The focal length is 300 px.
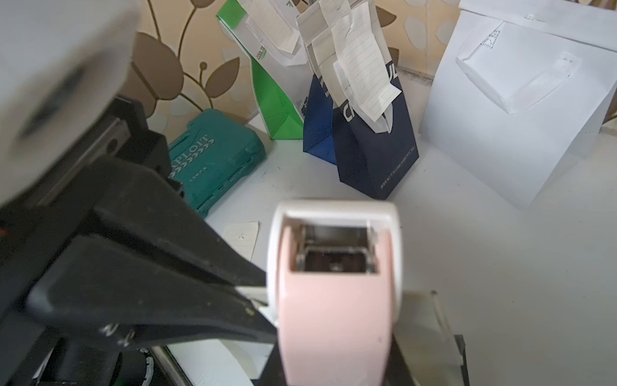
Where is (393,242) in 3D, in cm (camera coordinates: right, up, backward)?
(1.9, -1.0, -6.4)

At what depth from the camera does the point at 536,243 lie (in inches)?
16.69

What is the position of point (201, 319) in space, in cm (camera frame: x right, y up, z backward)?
(-3.6, -4.0, -10.9)

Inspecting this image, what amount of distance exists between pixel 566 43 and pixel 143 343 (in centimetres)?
49.9

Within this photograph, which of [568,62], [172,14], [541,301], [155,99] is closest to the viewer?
[568,62]

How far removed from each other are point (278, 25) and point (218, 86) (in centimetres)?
22.2

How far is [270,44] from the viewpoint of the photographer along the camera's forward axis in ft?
1.741

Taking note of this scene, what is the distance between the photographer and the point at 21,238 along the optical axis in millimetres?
97

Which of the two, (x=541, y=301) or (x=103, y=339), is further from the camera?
(x=541, y=301)

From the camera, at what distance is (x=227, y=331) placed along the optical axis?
117 mm

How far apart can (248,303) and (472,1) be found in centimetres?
51.0

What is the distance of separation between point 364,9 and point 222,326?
391 mm

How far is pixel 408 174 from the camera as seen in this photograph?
53.8 centimetres

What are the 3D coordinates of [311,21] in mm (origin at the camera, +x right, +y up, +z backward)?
(5, 210, -378)

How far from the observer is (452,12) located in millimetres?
562

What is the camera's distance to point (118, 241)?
0.370 feet

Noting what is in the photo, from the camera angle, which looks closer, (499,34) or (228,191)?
(499,34)

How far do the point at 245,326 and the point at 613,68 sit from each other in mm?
463

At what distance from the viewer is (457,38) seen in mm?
451

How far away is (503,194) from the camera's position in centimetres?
46.6

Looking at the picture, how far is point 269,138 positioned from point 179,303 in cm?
57.7

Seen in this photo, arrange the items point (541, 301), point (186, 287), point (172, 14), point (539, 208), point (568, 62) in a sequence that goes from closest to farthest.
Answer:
point (186, 287), point (568, 62), point (541, 301), point (539, 208), point (172, 14)

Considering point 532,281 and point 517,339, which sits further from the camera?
point 532,281
